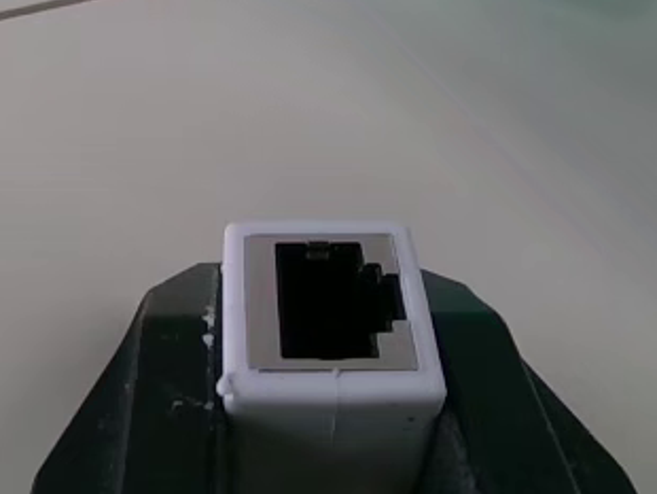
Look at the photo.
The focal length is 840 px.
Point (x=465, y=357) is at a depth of 7.3 centimetres.
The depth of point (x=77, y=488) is 6.0 centimetres.
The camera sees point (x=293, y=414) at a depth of 6.8 centimetres.
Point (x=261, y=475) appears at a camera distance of 7.3 centimetres.
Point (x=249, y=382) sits 6.7 centimetres from the camera.
